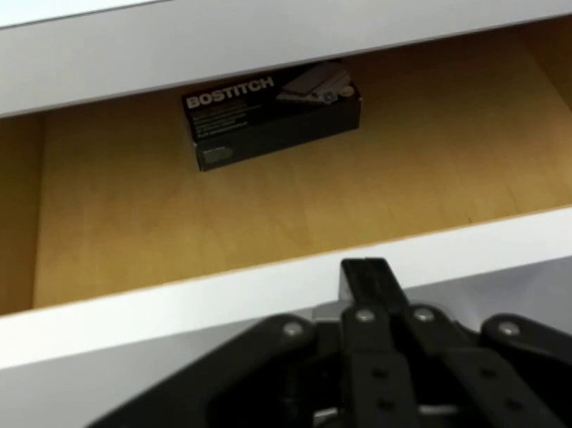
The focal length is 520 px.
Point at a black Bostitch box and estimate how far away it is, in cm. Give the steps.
Location: (271, 114)
Edges: (190, 133), (356, 86)
Size in pixels = √((356 - 190)² + (133 - 86)²) = 173 px
Real size ≈ 11.1 cm
Depth = focal length × real size / size in pixels = 520 × 11.1 / 173 = 33.4 cm
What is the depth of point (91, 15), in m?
0.20
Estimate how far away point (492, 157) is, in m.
0.33
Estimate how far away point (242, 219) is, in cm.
31.5
